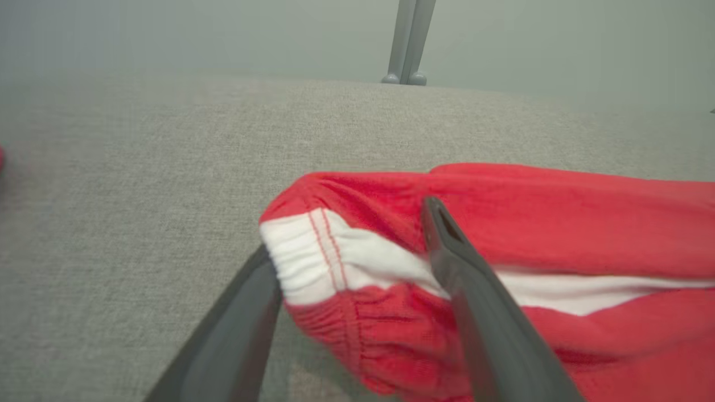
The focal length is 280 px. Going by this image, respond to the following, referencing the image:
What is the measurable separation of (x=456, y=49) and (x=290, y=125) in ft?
1.674

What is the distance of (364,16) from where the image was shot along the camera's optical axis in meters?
0.501

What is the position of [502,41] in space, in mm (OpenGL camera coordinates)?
(304, 333, -561)

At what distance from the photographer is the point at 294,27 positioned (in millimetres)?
501

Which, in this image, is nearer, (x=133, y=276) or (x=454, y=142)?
(x=133, y=276)

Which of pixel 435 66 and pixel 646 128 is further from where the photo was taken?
pixel 435 66

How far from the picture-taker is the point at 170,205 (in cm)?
15.5

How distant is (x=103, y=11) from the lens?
0.449 meters

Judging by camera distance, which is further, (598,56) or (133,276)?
(598,56)

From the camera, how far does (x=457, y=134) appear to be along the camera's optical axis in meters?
0.227

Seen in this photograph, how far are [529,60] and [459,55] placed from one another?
0.536 ft

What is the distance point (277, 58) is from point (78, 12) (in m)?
0.345

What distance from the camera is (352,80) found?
1.942ft

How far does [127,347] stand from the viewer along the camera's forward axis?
4.33 inches

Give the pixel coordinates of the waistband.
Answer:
[313,256]

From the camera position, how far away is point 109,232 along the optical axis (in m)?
0.141

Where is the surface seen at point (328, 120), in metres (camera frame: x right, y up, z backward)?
(-0.023, 0.066, -0.224)

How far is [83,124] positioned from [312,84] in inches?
7.33
